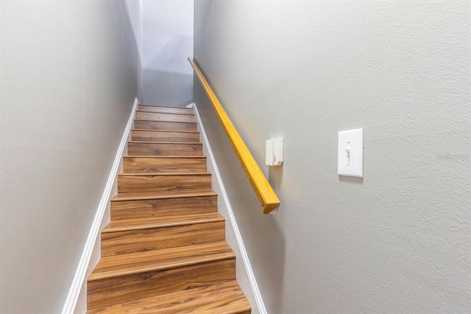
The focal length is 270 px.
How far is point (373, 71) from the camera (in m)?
0.731
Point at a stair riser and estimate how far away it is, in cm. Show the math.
Position in the image: (157, 282)
Endpoints: (87, 295), (234, 268)
Size in pixels = √((234 − 87)² + (295 − 268)²) = 149 px
True size ≈ 75.8 cm
Depth = focal length × true size / size in pixels = 270 × 75.8 / 149 = 137.4 cm
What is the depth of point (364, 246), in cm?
75.5
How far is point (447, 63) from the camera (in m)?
0.602
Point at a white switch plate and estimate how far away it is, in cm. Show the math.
Position in the image: (354, 153)
Endpoints: (351, 130), (351, 176)
Size in pixels = 176 − 130 = 46 px
True size ≈ 13.4 cm
Depth = focal length × true size / size in pixels = 270 × 13.4 / 46 = 78.7 cm
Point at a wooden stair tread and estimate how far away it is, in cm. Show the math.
Position in the image: (187, 301)
Endpoints: (89, 311), (245, 297)
Size in pixels = √((245 − 89)² + (311 − 297)²) = 157 px
True size ≈ 77.4 cm
Depth = focal length × true size / size in pixels = 270 × 77.4 / 157 = 133.1 cm
